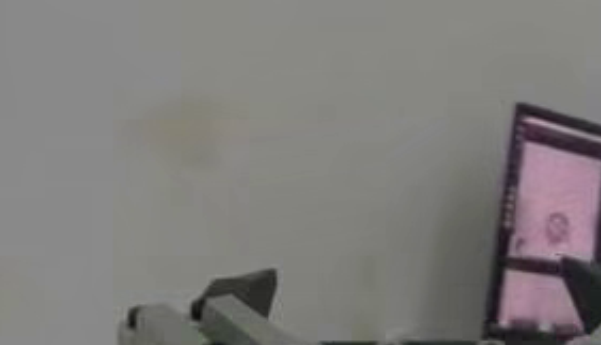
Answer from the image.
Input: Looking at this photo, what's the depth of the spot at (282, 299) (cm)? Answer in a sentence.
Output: The camera is separated from the spot at (282, 299) by 68.7 cm.
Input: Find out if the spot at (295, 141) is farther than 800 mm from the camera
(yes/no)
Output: No.
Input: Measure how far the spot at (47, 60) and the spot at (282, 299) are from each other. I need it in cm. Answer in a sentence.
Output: The straight-line distance between the spot at (47, 60) and the spot at (282, 299) is 29.7 cm.
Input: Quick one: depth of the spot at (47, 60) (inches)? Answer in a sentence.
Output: Along the camera's viewing axis, the spot at (47, 60) is 24.4 in out.
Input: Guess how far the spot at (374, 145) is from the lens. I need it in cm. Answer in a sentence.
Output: Measured from the camera, the spot at (374, 145) is 69.9 cm away.
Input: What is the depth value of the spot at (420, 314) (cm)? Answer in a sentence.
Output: In this image, the depth of the spot at (420, 314) is roughly 72.4 cm.
